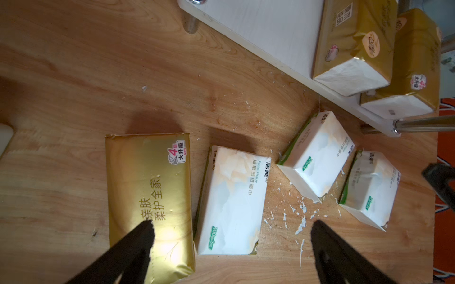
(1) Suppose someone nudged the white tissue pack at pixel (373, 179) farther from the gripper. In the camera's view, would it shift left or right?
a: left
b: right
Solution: b
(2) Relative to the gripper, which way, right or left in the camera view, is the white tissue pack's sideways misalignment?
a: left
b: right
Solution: b
